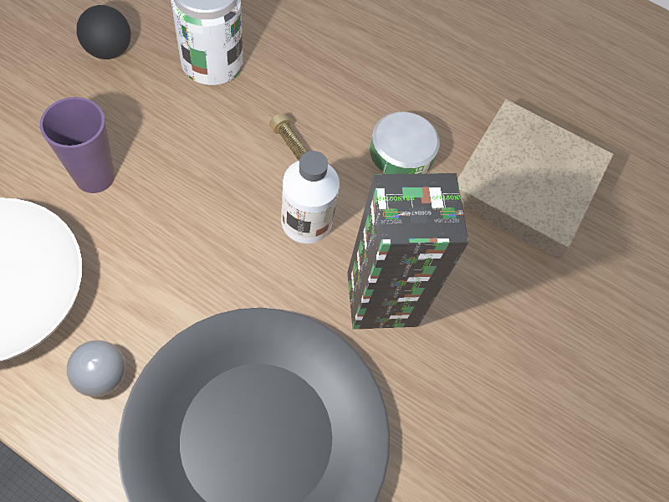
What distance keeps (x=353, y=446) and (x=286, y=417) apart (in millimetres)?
75

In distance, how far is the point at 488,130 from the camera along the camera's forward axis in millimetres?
859

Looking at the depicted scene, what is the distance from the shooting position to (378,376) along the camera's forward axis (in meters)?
0.738

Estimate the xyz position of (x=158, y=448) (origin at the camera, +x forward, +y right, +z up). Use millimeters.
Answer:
(674, -176, -196)

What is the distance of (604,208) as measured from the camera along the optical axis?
864 millimetres

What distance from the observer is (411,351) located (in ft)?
2.474

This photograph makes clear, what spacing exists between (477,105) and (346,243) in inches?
11.20

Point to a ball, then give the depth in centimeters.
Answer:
(103, 32), 83.9 centimeters

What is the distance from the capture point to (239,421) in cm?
69.9

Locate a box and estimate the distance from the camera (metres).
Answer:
(405, 248), 0.580 metres

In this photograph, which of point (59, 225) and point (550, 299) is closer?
point (59, 225)

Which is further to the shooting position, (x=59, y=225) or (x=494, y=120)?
(x=494, y=120)

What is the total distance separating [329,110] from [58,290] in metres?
0.403

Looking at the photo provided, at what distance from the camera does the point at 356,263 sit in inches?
28.14

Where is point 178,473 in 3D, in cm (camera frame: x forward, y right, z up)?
(66.9, -15.4, -22.1)

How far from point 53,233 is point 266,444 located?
327mm

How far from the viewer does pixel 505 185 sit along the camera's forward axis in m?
0.825

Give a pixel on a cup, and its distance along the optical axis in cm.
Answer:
[76,130], 76.9 cm

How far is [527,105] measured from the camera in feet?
3.039
